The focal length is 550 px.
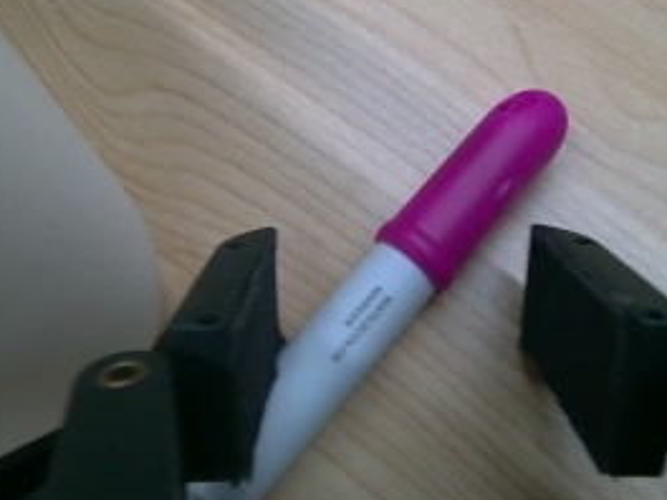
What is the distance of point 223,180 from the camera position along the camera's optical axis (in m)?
0.128

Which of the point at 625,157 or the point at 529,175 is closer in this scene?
the point at 529,175

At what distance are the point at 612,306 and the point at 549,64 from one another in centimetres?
8.0

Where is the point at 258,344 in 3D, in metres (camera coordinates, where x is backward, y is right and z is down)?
(-0.078, -0.010, 0.013)

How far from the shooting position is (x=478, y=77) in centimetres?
12.7

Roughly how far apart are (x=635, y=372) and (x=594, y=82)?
0.269 ft

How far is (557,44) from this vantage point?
0.127 m

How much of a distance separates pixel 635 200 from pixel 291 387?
81 millimetres

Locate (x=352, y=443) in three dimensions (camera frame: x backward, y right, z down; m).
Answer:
(-0.105, 0.004, 0.036)

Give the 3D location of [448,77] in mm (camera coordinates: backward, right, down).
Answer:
(-128, 28, -41)

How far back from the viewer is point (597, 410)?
71mm

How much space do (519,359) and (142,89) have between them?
0.110m

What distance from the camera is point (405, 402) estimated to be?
4.15 inches

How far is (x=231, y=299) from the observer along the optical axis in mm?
72

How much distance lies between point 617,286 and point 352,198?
0.063 meters

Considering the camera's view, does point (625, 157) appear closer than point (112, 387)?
No

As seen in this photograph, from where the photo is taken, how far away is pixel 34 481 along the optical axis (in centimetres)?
6.6

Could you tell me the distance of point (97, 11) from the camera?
0.152 meters

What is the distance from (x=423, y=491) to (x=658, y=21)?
0.389 feet

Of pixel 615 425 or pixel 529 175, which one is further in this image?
pixel 529 175

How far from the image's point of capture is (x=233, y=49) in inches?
5.53

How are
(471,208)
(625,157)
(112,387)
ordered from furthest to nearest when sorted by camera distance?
(625,157), (471,208), (112,387)

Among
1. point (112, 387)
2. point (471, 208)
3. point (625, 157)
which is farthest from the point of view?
point (625, 157)
